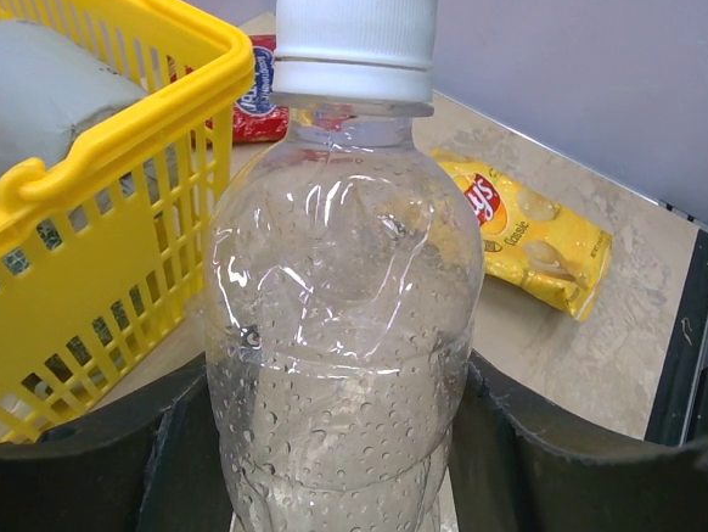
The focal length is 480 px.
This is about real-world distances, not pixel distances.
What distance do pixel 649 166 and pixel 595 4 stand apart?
222 mm

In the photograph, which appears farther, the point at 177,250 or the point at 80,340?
the point at 177,250

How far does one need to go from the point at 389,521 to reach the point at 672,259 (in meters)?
0.584

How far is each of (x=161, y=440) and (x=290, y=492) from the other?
0.026 metres

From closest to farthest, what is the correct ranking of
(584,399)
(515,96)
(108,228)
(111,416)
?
(111,416)
(108,228)
(584,399)
(515,96)

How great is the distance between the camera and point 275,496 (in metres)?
0.090

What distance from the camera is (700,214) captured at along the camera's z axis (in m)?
0.617

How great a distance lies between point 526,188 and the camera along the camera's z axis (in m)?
0.539

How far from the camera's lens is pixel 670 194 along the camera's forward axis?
62.2cm

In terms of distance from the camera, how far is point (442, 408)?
0.090 m

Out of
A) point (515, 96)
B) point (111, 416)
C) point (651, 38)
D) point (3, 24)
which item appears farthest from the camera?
point (515, 96)

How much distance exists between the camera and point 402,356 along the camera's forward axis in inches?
3.19

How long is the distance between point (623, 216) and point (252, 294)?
0.609 meters

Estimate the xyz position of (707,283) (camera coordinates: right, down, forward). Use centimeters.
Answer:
(41.1, 2.0, 52.9)

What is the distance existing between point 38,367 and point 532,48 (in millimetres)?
634

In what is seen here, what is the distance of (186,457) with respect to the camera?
0.088 meters

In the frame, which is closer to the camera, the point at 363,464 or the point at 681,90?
the point at 363,464

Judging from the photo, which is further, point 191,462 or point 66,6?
point 66,6

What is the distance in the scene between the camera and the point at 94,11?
32.3 cm

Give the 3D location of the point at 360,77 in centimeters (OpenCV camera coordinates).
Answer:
(0.1, -3.2, 8.0)

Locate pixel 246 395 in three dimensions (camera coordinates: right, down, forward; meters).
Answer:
(-0.019, 0.023, 0.086)

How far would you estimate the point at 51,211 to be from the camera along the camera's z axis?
0.688 feet

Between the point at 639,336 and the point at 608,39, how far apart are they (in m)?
0.354
